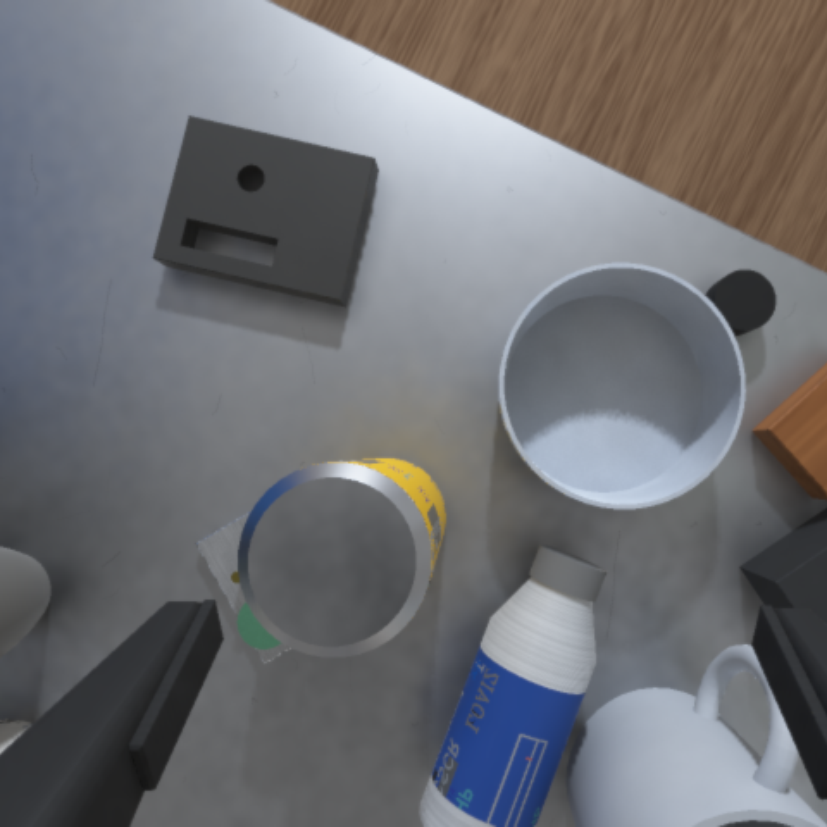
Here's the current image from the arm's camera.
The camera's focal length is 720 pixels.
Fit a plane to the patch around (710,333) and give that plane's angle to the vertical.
2 deg
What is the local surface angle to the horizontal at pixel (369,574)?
0 deg
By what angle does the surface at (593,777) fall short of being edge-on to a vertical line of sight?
0 deg
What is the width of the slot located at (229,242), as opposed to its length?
0.013 meters
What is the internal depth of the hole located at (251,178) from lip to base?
0.007 meters
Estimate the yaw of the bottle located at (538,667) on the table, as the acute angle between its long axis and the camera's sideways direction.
69 deg
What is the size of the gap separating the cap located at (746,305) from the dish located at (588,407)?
0.010 meters
